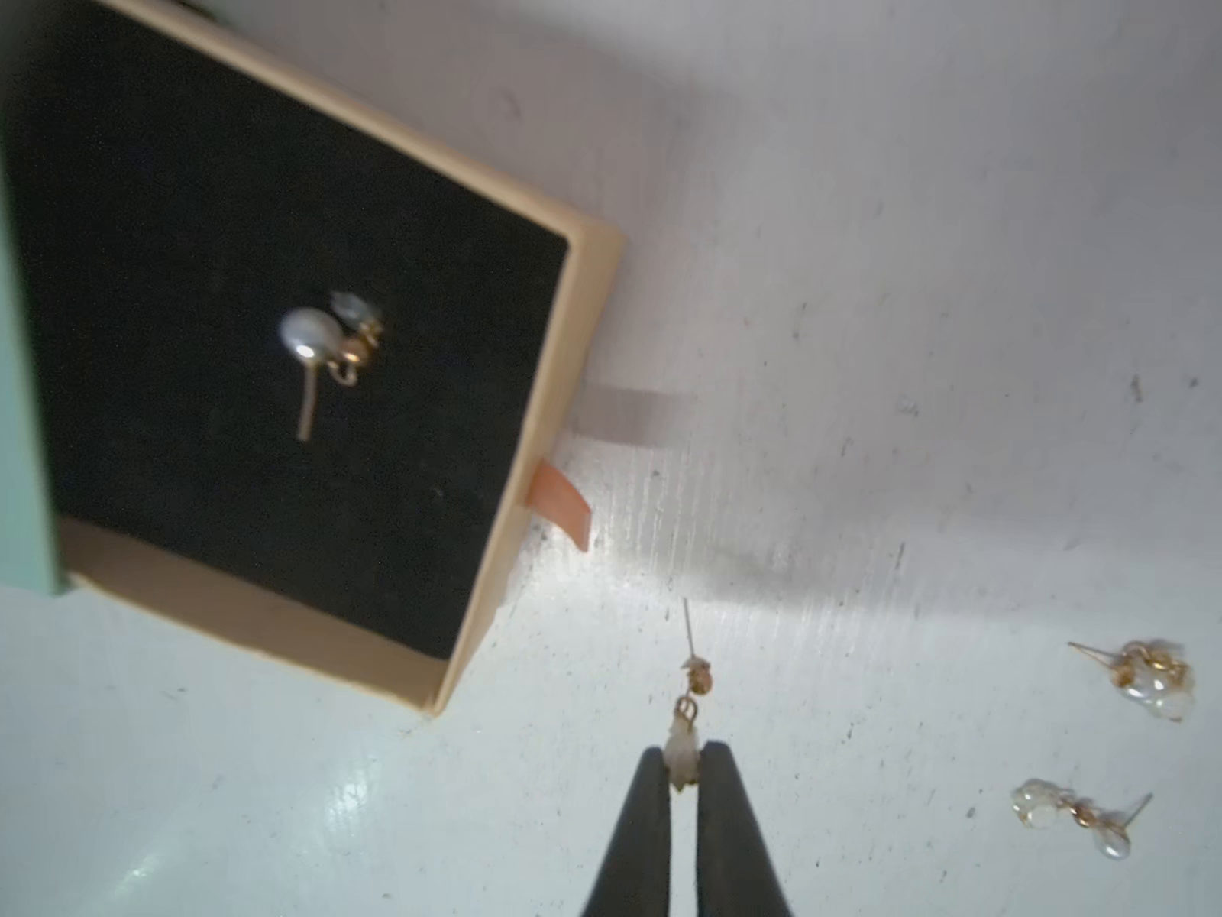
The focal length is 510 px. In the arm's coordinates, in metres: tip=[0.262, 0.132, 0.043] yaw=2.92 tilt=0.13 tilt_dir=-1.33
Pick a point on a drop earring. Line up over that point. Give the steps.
Drop earring: at (686, 698)
Where the gripper would land: (661, 649)
Offset right in the picture ~ 0.007 m
Offset up in the picture ~ -0.011 m
Picture right, in the arm's axes = (cos(yaw), sin(yaw)) = (cos(2.92), sin(2.92)) = (-0.976, 0.220)
Picture up, in the arm's axes = (-sin(yaw), cos(yaw)) = (-0.220, -0.976)
Move = offset right * picture right + offset up * picture up = 0.007 * (-0.976, 0.220) + (-0.011) * (-0.220, -0.976) = (-0.004, 0.012) m
New position = tip + move = (0.262, 0.132) + (-0.004, 0.012) = (0.258, 0.144) m
Length of the move = sqrt((-0.004)**2 + 0.012**2) = 0.013 m
Lined up already (within 0.02 m)? 0.013 < 0.02, so yes
